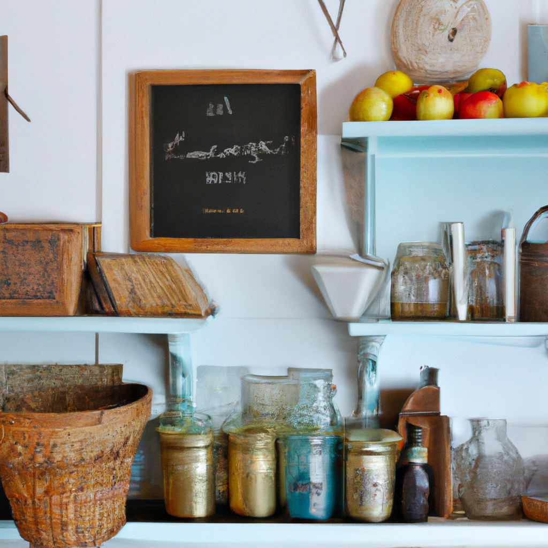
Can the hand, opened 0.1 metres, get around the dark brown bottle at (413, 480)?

Yes

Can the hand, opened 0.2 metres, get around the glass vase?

Yes

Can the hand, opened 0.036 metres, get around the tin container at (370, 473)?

No

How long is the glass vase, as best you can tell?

0.150 metres

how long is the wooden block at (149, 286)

0.181 metres

